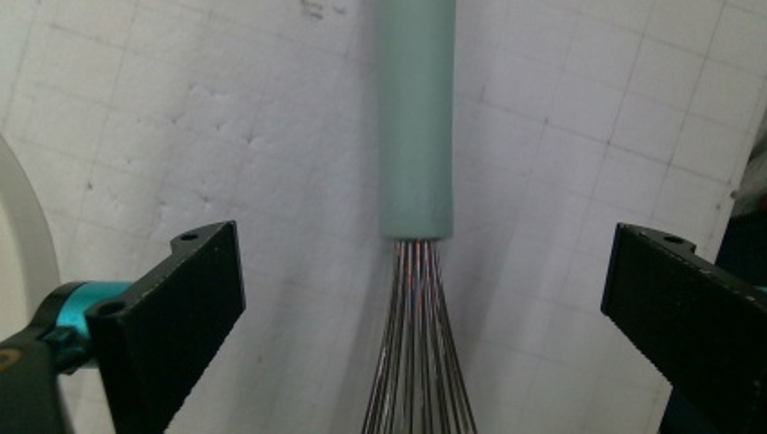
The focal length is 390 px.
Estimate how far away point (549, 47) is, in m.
0.135
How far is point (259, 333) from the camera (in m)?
0.136
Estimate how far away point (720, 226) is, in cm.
14.0
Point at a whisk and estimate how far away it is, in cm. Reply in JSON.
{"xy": [413, 103], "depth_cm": 11.0}
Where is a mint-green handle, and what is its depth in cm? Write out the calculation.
Pixel: (413, 22)
Opposite edges: (380, 119), (451, 119)
Size in the image = 451 - 380 = 71 px
True size ~ 2.0 cm
Distance from the camera = focal length * true size / size in the image = 390 * 2.0 / 71 = 11.0 cm
